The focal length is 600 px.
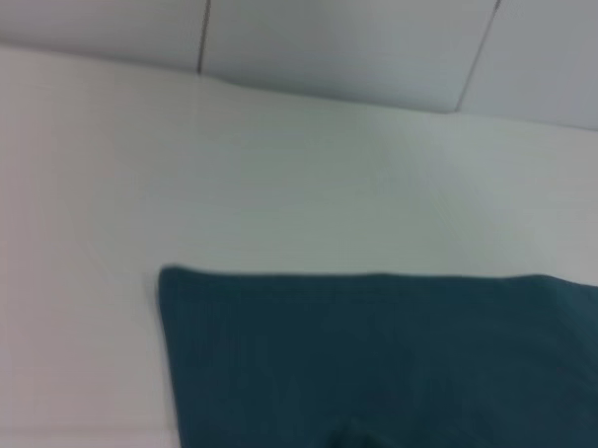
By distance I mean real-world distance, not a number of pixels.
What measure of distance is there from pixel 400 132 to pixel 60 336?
0.534 m

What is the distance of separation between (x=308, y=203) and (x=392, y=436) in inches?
10.23

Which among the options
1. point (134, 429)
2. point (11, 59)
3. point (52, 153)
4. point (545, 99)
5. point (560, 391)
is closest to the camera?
point (134, 429)

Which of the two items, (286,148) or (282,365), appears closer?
(282,365)

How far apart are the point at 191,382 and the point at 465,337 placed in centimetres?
20.3

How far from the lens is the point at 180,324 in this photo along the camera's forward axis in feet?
1.241

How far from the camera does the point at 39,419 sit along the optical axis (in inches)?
11.72

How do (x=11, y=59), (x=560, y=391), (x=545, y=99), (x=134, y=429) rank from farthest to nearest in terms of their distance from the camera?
(x=545, y=99) > (x=11, y=59) > (x=560, y=391) > (x=134, y=429)

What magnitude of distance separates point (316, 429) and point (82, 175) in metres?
0.303

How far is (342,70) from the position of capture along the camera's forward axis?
2.685ft

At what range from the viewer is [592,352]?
457mm

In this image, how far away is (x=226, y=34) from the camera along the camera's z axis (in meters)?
0.765

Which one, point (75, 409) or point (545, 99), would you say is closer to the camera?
point (75, 409)

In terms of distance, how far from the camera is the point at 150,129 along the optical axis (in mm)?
615

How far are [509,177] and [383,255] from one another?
29.7 centimetres

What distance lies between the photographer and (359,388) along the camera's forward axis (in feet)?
1.199

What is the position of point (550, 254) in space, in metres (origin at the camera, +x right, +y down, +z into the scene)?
(0.239, 0.029, 0.579)

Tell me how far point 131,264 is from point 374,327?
0.572 feet

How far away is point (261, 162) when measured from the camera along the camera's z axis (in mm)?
610

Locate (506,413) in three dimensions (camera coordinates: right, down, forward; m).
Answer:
(0.129, 0.118, 0.377)

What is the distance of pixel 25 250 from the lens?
1.336ft

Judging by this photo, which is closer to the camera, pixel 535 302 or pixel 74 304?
pixel 74 304

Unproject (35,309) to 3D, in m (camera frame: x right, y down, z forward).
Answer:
(-0.158, 0.051, 0.362)
